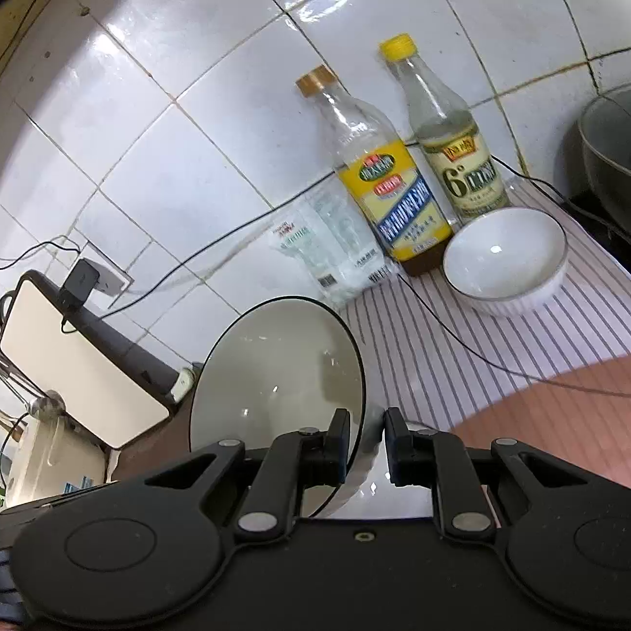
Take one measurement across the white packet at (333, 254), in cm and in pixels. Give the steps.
Actual size: about 13.9 cm
Edges: (297, 199), (359, 294)
Apparent size = sqrt((359 - 297)^2 + (294 - 199)^2) = 113 px
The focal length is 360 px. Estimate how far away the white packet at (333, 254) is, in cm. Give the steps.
Depth = focal length * actual size / apparent size = 360 * 13.9 / 113 = 44.3 cm
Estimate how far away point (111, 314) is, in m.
0.466
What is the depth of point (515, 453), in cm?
8.3
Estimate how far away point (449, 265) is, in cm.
32.7
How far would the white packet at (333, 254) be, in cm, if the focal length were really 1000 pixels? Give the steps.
Depth = focal length * actual size / apparent size = 1000 * 13.9 / 113 = 123.0 cm
